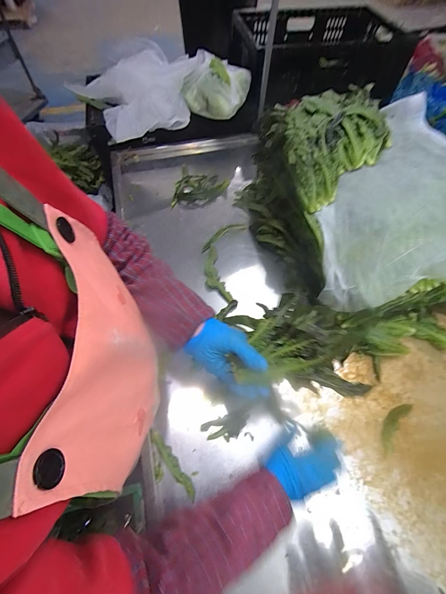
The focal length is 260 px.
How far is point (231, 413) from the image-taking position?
52.2 cm

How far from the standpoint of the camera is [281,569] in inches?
16.59

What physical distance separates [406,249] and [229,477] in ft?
1.787

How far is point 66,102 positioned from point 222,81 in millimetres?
575

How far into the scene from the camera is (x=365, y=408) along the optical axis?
53.9 cm

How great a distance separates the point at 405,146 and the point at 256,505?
798mm

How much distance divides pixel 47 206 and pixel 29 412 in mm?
171

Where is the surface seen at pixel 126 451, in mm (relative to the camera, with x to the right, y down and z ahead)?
(-107, 173, 292)

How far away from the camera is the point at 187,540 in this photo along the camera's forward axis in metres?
0.318

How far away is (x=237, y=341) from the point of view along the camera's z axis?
0.389 meters

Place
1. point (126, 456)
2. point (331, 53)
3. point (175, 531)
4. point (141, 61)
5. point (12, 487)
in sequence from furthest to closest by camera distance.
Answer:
point (331, 53)
point (141, 61)
point (175, 531)
point (126, 456)
point (12, 487)

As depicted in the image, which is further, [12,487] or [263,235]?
[263,235]

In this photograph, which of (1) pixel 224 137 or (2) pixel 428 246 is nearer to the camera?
(2) pixel 428 246

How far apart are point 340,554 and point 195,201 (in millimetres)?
861

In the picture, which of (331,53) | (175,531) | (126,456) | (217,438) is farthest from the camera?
(331,53)

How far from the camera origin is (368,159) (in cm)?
57.2

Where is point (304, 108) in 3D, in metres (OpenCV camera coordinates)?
(0.183, -0.424, 0.586)

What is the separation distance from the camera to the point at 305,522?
1.470ft

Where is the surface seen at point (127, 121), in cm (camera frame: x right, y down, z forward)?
(-31.9, -58.5, 87.2)

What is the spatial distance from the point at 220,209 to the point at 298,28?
1033 mm

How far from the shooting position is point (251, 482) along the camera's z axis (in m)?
0.408

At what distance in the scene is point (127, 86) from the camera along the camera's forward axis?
87.5 cm

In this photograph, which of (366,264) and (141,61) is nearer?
(366,264)
